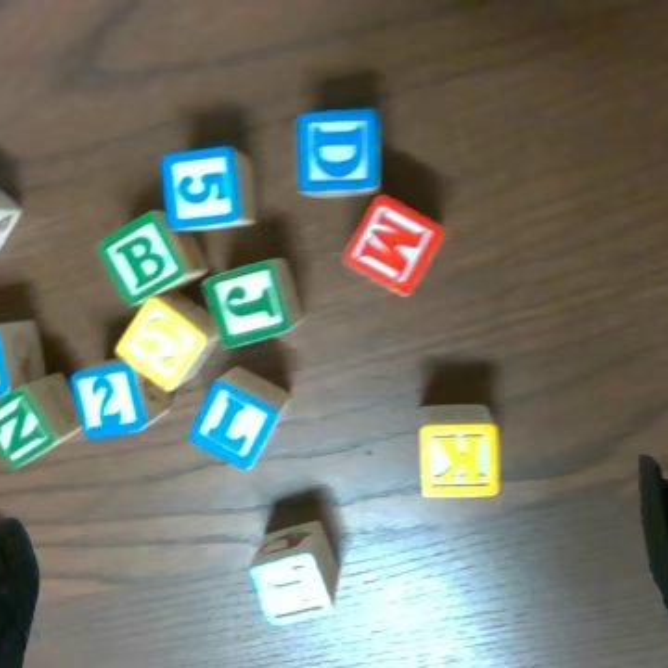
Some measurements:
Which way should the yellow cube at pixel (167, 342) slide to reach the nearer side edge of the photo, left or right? Left.
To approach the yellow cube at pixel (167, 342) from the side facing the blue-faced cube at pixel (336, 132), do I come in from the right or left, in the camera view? Right.
